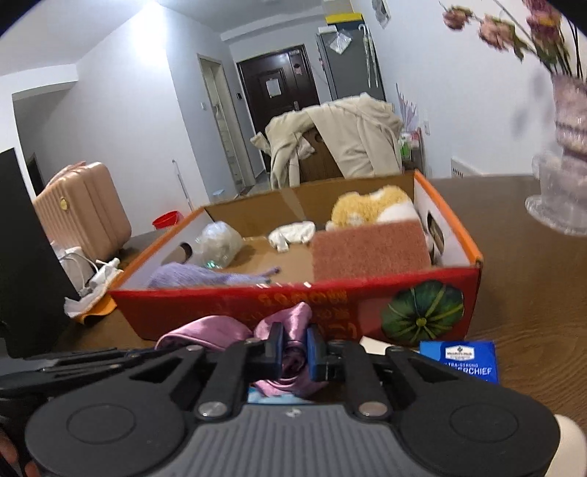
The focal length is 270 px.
The range from the camera to the spot at 200,112 is 264 cm.
The camera sees the spot at 72,229 at a depth of 45 cm.
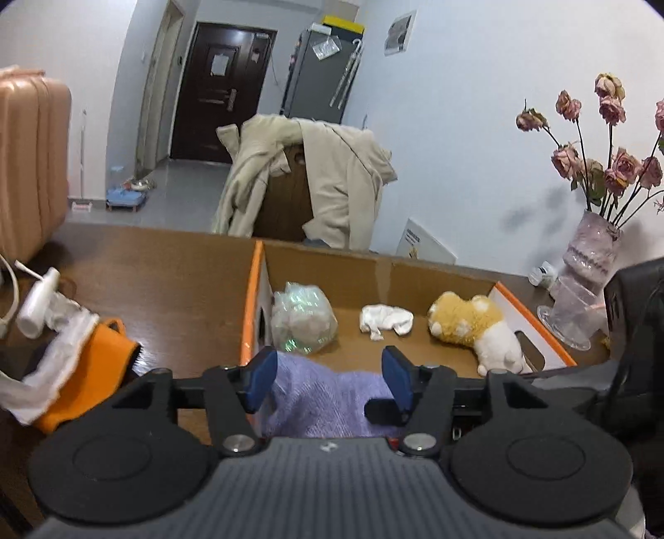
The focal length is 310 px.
The range from the camera to the spot at 499,223 is 96 cm.
The camera sees the spot at 311,380 at a depth of 19 cm.
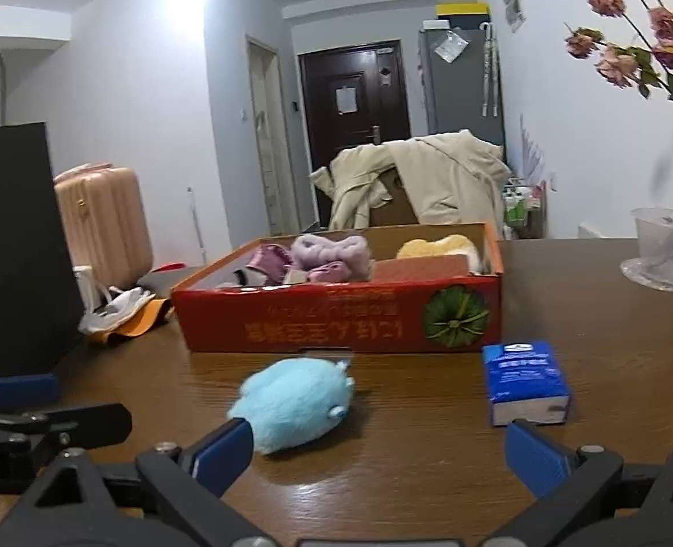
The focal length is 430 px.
The range from the camera to the spot at 611,107 is 101 cm.
The camera sees the spot at 67,148 at a depth of 302 cm.
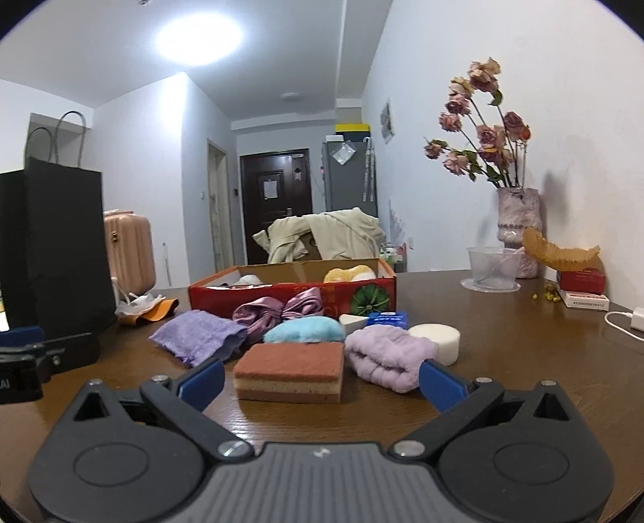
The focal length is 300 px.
The range from the camera to the spot at 271,228 is 136 cm.
The camera sees the spot at 163,177 at a depth of 260 cm.
